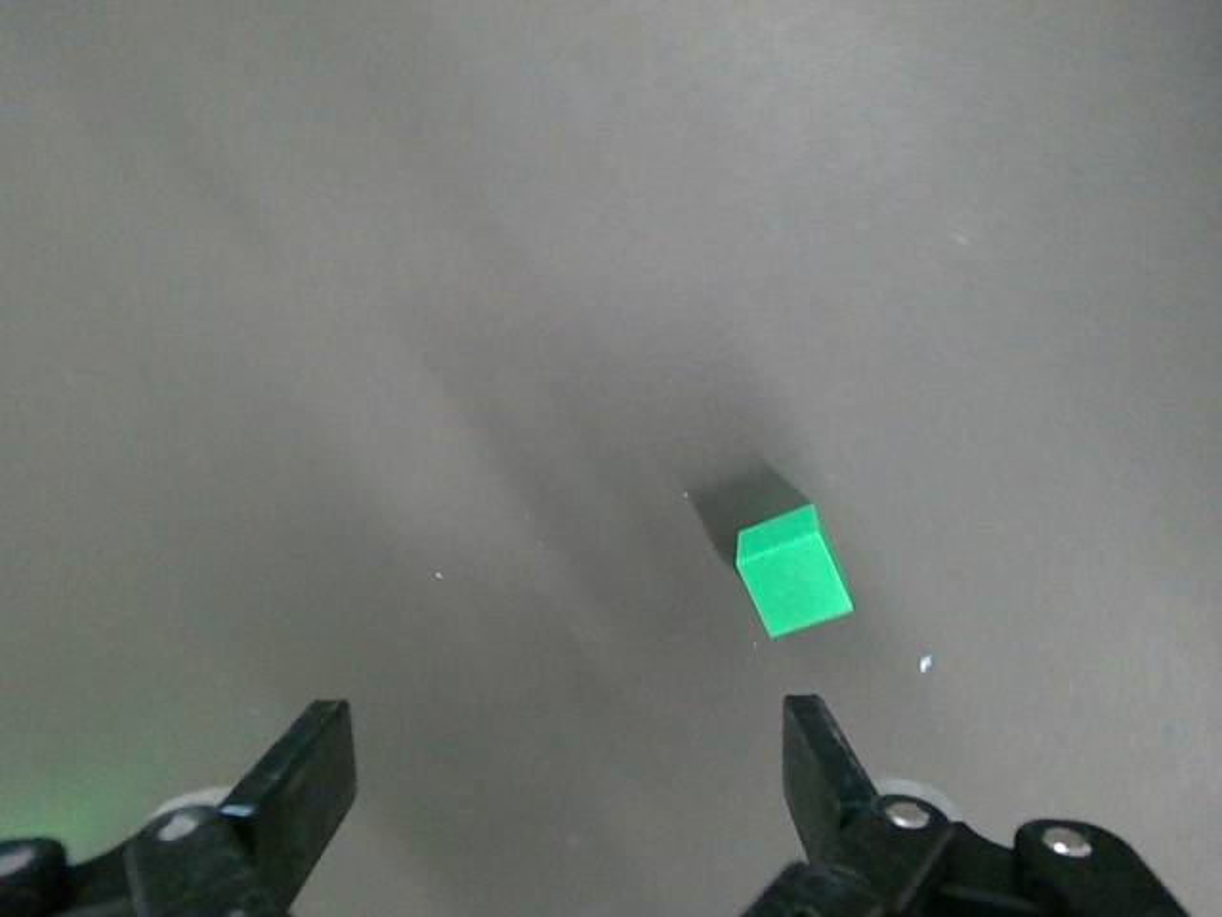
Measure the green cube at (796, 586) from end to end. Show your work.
Actual size ≈ 4.4 cm
Opposite edges: (770, 521), (811, 623)
Apparent size = √((811 − 770)² + (623 − 521)²) = 110 px
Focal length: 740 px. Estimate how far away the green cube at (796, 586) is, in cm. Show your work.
Distance from the camera = focal length × actual size ÷ apparent size = 740 × 4.4 ÷ 110 = 29.6 cm
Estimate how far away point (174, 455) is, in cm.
35.5
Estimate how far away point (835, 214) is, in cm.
28.0
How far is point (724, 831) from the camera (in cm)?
36.1
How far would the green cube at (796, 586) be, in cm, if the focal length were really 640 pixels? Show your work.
Distance from the camera = focal length × actual size ÷ apparent size = 640 × 4.4 ÷ 110 = 25.6 cm
